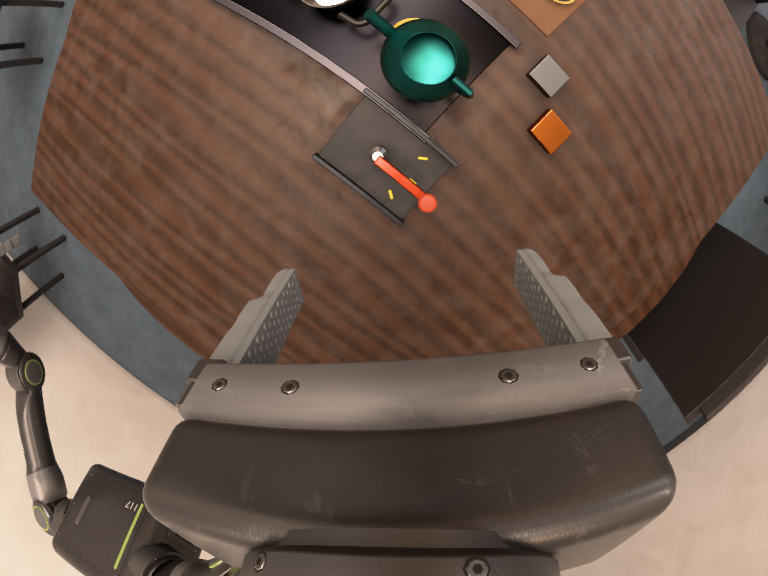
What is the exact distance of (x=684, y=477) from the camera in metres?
1.81

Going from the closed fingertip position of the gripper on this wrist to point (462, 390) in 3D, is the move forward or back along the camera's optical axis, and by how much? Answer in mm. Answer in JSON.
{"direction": "back", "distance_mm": 97}

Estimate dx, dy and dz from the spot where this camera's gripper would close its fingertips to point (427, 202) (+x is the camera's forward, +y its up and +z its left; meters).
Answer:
(0.236, 0.101, -0.044)

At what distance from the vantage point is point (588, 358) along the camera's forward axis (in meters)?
0.07

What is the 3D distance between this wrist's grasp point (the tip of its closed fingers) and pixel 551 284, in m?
0.07

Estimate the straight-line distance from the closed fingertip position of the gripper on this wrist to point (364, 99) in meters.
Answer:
0.35

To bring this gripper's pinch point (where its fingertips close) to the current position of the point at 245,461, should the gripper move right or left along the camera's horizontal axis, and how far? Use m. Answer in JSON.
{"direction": "left", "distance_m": 0.038}

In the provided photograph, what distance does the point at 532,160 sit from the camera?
0.44 meters

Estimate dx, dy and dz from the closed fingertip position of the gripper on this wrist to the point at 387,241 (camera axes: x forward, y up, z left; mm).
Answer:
(357, 68, 5)

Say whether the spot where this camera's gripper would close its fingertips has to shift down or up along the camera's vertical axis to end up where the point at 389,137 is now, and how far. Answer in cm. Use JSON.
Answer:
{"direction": "up", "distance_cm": 20.6}

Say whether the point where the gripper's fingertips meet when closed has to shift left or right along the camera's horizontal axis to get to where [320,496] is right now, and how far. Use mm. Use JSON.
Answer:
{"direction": "left", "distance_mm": 22}

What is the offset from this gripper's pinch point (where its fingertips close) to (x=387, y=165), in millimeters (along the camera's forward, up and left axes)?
(230, 148, 6)

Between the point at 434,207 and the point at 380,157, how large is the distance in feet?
0.30

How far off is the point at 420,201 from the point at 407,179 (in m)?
0.03

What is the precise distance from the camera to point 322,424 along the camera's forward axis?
63mm

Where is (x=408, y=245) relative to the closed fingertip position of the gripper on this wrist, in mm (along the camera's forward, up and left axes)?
(358, 62, -28)

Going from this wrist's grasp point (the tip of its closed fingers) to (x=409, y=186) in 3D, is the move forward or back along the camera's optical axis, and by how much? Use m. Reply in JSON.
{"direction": "forward", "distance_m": 0.243}

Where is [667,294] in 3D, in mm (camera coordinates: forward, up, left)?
(621, -17, -727)

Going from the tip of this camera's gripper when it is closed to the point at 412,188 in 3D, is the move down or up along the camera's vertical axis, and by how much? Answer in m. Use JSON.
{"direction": "up", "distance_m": 0.122}
